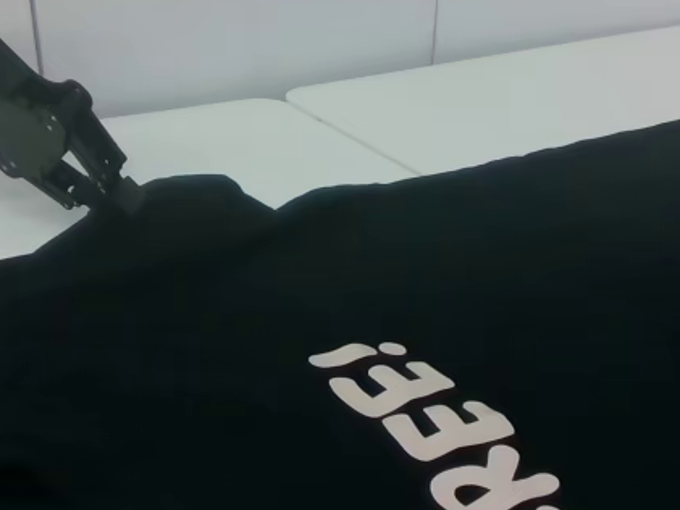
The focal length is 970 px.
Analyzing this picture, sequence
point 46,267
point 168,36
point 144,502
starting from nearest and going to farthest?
point 144,502, point 46,267, point 168,36

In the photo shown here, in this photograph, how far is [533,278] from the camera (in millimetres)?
566

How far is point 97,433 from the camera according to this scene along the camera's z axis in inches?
16.27

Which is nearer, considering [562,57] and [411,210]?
[411,210]

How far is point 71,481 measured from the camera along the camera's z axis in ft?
1.25

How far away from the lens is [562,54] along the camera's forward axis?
1034 millimetres

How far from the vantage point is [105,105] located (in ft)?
2.72

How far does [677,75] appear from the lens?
0.97 m

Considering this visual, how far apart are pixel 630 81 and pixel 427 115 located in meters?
0.23

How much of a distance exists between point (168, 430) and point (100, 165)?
22.3 cm

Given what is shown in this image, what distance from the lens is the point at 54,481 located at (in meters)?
0.38

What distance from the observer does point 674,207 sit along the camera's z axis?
0.66m

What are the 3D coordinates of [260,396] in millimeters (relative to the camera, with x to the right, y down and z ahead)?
(-36, 65, 447)

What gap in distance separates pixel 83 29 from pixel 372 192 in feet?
0.99

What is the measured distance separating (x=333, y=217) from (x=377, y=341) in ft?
0.49

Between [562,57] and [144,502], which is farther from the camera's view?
[562,57]

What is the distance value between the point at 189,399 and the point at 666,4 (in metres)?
0.87

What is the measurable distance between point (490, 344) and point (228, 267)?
6.23 inches

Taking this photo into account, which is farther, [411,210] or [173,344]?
[411,210]

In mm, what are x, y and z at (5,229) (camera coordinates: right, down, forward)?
(-213, -16, 615)

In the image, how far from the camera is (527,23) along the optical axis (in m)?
1.04

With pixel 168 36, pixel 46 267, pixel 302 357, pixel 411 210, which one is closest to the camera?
pixel 302 357

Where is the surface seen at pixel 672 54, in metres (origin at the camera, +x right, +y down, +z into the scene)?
(0.339, -0.205, 1.038)
